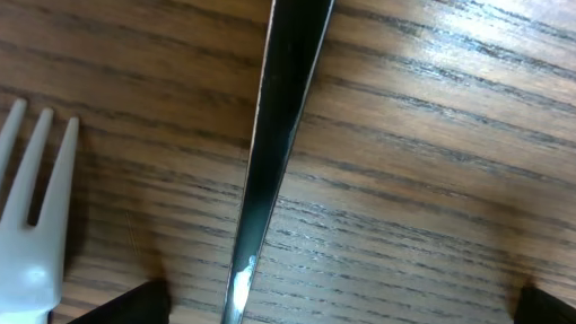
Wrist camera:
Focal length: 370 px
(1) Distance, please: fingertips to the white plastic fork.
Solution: 2.8 in
